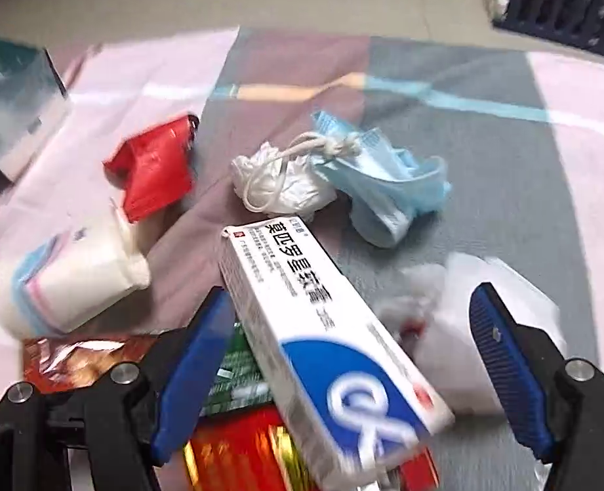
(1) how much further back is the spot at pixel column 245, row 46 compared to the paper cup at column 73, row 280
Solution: 15.3 centimeters
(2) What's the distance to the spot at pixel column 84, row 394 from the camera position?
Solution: 7.5 centimeters
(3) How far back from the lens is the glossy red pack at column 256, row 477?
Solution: 14.5 centimeters
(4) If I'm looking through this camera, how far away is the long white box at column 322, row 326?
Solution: 14.7 centimeters
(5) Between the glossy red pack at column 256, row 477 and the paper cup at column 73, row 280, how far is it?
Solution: 11.5 centimeters
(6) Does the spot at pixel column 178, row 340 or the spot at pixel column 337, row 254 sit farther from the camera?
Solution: The spot at pixel column 337, row 254
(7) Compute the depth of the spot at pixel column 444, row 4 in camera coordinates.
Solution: 122.1 centimeters
